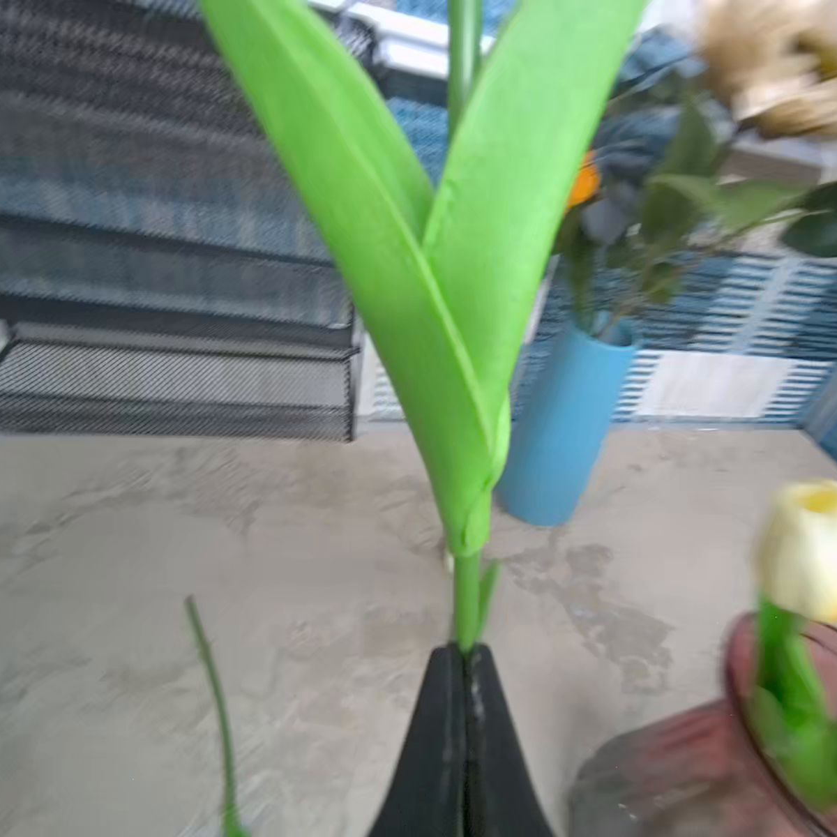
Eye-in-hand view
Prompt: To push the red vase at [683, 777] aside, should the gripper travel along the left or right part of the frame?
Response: right

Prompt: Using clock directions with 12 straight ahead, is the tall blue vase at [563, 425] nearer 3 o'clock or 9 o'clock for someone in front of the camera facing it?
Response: 9 o'clock

